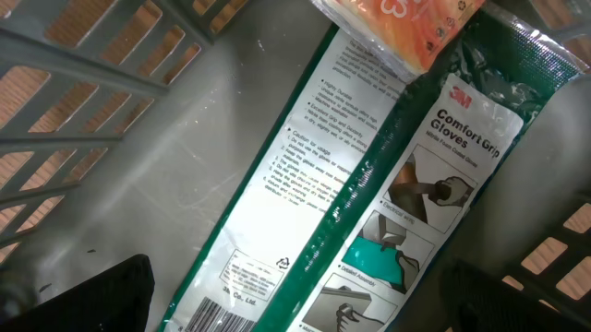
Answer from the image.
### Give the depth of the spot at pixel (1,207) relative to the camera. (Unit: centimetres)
12.5 cm

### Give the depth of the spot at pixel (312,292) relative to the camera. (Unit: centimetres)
19.0 cm

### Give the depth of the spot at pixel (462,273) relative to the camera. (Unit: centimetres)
8.4 cm

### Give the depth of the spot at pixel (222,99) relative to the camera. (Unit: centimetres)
17.9 cm

